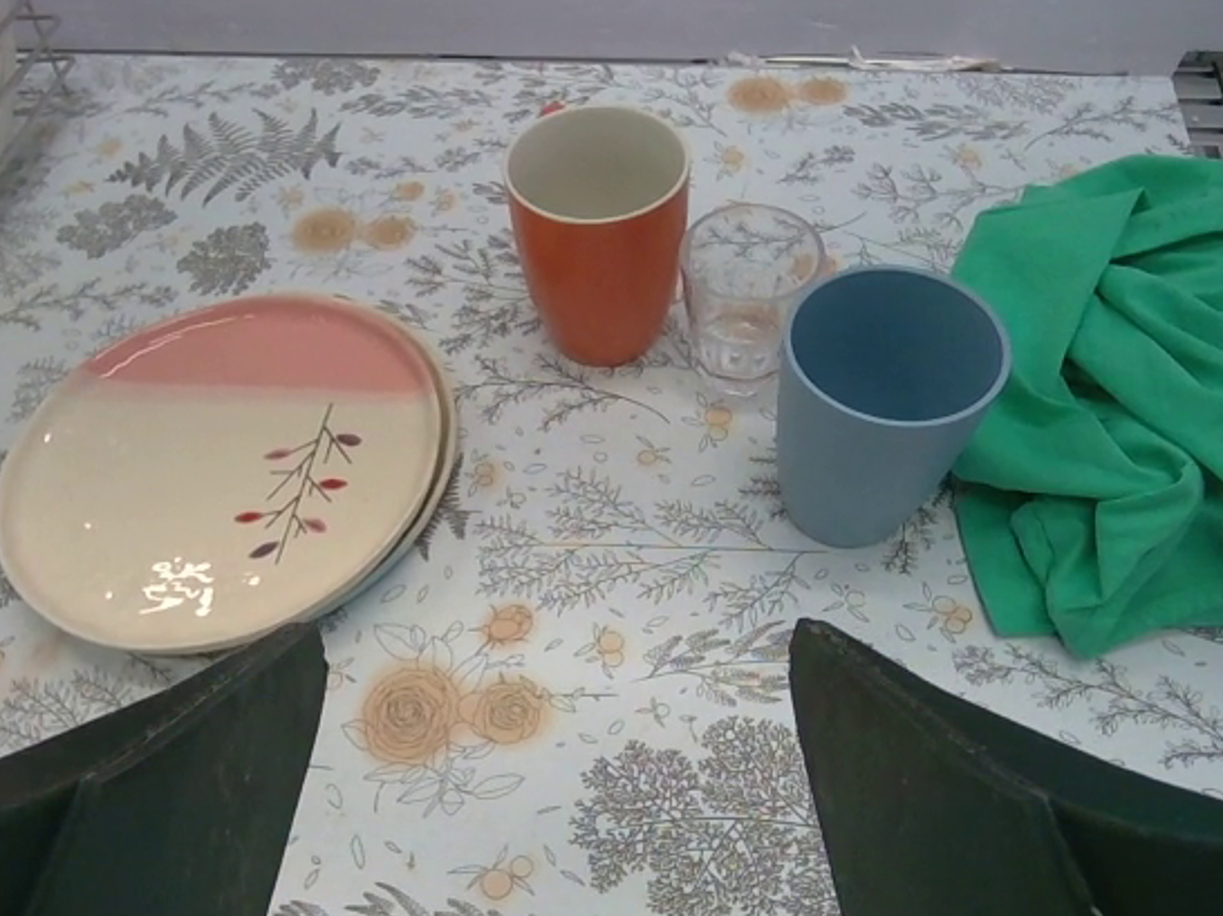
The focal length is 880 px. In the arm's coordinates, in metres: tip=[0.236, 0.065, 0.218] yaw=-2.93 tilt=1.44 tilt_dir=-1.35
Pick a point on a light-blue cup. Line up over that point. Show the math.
Light-blue cup: at (899, 357)
Spot straight below the gripper: (609, 882)
Offset right in the image ≈ 0.125 m
Offset up in the image ≈ 0.185 m
Image right, in the arm's axes = (cos(yaw), sin(yaw)) = (cos(-2.93), sin(-2.93)) = (-0.978, -0.210)
Image up, in the arm's axes = (-sin(yaw), cos(yaw)) = (0.210, -0.978)
Move = offset right × image right + offset up × image up = 0.125 × (-0.978, -0.210) + 0.185 × (0.210, -0.978) = (-0.083, -0.207) m
New position = tip + move = (0.236, 0.065) + (-0.083, -0.207) = (0.153, -0.142) m
Distance to move = √((-0.083)² + (-0.207)²) = 0.223 m
Lined up before the move (within 0.02 m)? 0.223 ≥ 0.02, so no
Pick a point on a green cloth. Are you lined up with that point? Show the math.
Green cloth: at (1116, 507)
Spot straight below the gripper: (609, 882)
Offset right in the image ≈ 0.191 m
Offset up in the image ≈ 0.115 m
Image right, in the arm's axes = (cos(yaw), sin(yaw)) = (cos(-2.93), sin(-2.93)) = (-0.978, -0.210)
Image up, in the arm's axes = (-sin(yaw), cos(yaw)) = (0.210, -0.978)
Move = offset right × image right + offset up × image up = 0.191 × (-0.978, -0.210) + 0.115 × (0.210, -0.978) = (-0.163, -0.153) m
New position = tip + move = (0.236, 0.065) + (-0.163, -0.153) = (0.073, -0.088) m
Distance to move = √((-0.163)² + (-0.153)²) = 0.224 m
Lined up (within 0.02 m)? 0.224 ≥ 0.02, so no
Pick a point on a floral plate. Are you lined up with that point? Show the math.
Floral plate: at (240, 458)
Spot straight below the gripper: (609, 882)
Offset right in the image ≈ -0.167 m
Offset up in the image ≈ 0.185 m
Image right, in the arm's axes = (cos(yaw), sin(yaw)) = (cos(-2.93), sin(-2.93)) = (-0.978, -0.210)
Image up, in the arm's axes = (-sin(yaw), cos(yaw)) = (0.210, -0.978)
Move = offset right × image right + offset up × image up = -0.167 × (-0.978, -0.210) + 0.185 × (0.210, -0.978) = (0.202, -0.146) m
New position = tip + move = (0.236, 0.065) + (0.202, -0.146) = (0.438, -0.081) m
Distance to move = √(0.202² + (-0.146)²) = 0.249 m
Lined up (within 0.02 m)? 0.249 ≥ 0.02, so no
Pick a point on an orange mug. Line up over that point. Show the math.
Orange mug: at (599, 173)
Spot straight below the gripper: (609, 882)
Offset right in the image ≈ 0.007 m
Offset up in the image ≈ 0.302 m
Image right, in the arm's axes = (cos(yaw), sin(yaw)) = (cos(-2.93), sin(-2.93)) = (-0.978, -0.210)
Image up, in the arm's axes = (-sin(yaw), cos(yaw)) = (0.210, -0.978)
Move = offset right × image right + offset up × image up = 0.007 × (-0.978, -0.210) + 0.302 × (0.210, -0.978) = (0.057, -0.297) m
New position = tip + move = (0.236, 0.065) + (0.057, -0.297) = (0.293, -0.232) m
Distance to move = √(0.057² + (-0.297)²) = 0.302 m
Lined up before the move (within 0.02 m)? 0.302 ≥ 0.02, so no
